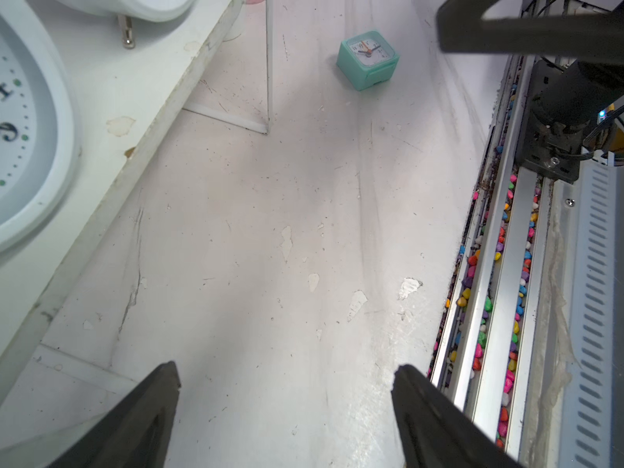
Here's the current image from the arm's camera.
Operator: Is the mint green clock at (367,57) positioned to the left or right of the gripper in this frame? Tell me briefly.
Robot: Right, I think.
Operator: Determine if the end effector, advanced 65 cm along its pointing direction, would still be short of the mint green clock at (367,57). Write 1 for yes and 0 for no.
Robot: 0
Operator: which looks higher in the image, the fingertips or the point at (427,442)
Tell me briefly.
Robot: The fingertips are higher in the image.
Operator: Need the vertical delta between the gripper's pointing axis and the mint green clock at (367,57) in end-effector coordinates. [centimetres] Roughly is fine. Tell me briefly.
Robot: Moving 12 cm up aligns it.
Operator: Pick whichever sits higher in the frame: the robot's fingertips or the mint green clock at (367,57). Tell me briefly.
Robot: In the frame, the mint green clock at (367,57) appears higher than the robot's fingertips.
